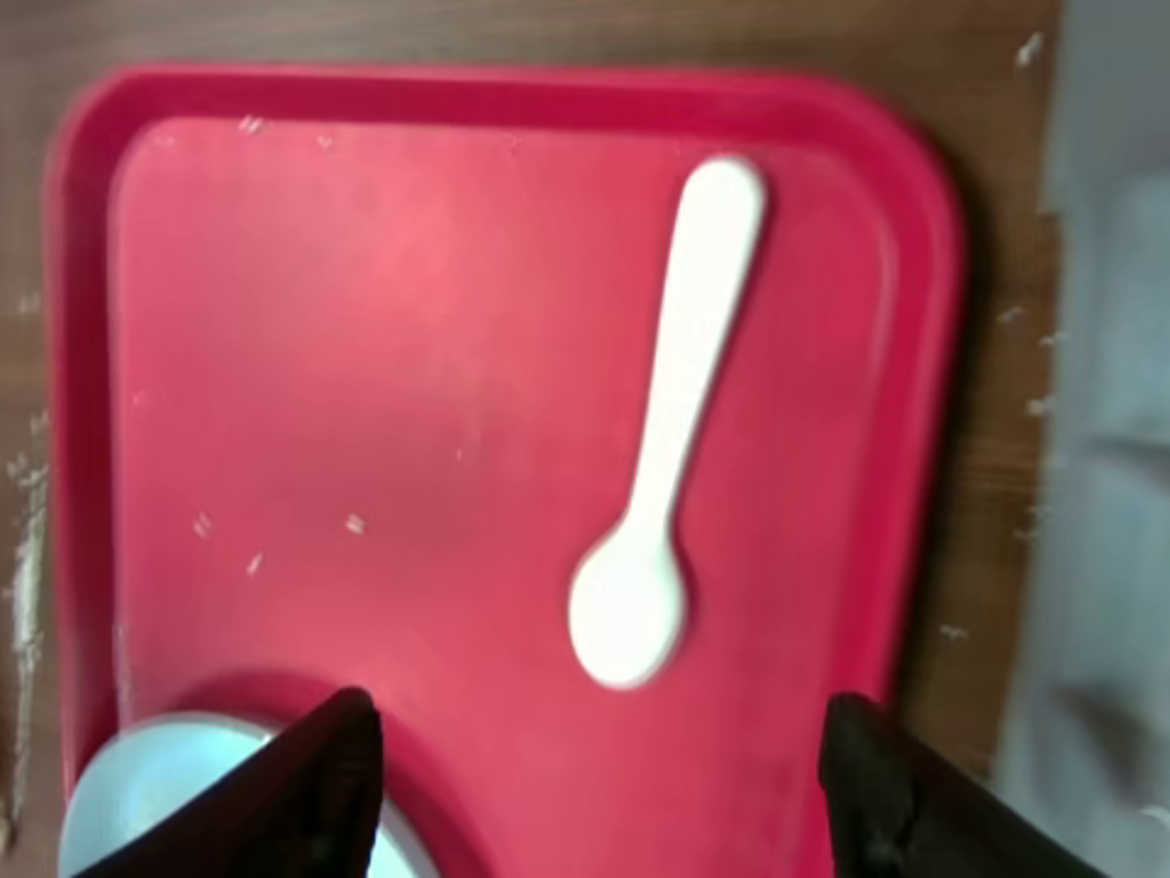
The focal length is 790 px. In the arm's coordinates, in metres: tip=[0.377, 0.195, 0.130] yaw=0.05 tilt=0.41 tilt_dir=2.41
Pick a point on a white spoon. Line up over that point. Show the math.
White spoon: pixel (625, 596)
Spot straight below the gripper: (745, 492)
Offset right in the picture ≈ -0.035 m
Offset up in the picture ≈ -0.034 m
Picture right, in the arm's axes = (cos(yaw), sin(yaw)) = (cos(0.05), sin(0.05)) = (0.999, 0.050)
Picture up, in the arm's axes = (-sin(yaw), cos(yaw)) = (-0.050, 0.999)
Move = offset right · picture right + offset up · picture up = -0.035 · (0.999, 0.050) + (-0.034) · (-0.050, 0.999) = (-0.033, -0.036) m
Goal = tip + move = (0.377, 0.195) + (-0.033, -0.036) = (0.344, 0.159) m
Distance to move = √((-0.033)² + (-0.036)²) = 0.049 m
Lined up before moving (within 0.02 m)? 0.049 ≥ 0.02, so no
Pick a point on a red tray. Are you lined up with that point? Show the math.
Red tray: pixel (359, 240)
Spot straight below the gripper: (745, 492)
Offset right in the picture ≈ -0.125 m
Offset up in the picture ≈ 0.073 m
Picture right, in the arm's axes = (cos(yaw), sin(yaw)) = (cos(0.05), sin(0.05)) = (0.999, 0.050)
Picture up, in the arm's axes = (-sin(yaw), cos(yaw)) = (-0.050, 0.999)
Move = offset right · picture right + offset up · picture up = -0.125 · (0.999, 0.050) + 0.073 · (-0.050, 0.999) = (-0.129, 0.067) m
Goal = tip + move = (0.377, 0.195) + (-0.129, 0.067) = (0.248, 0.262) m
Distance to move = √((-0.129)² + 0.067²) = 0.145 m
Lined up (within 0.02 m)? 0.145 ≥ 0.02, so no
